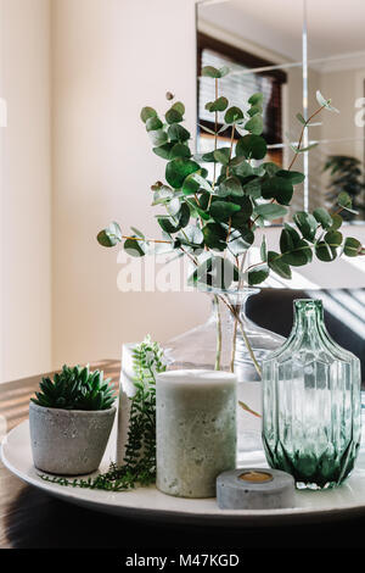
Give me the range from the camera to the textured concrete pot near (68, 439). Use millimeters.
1219mm.
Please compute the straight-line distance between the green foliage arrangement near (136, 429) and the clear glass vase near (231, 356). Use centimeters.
16.7cm.
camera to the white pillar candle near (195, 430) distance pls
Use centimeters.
115.1cm.
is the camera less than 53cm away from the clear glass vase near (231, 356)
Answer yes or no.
No.
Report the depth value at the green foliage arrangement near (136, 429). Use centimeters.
124.7cm.
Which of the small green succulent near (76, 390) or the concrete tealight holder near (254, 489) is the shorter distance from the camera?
The concrete tealight holder.
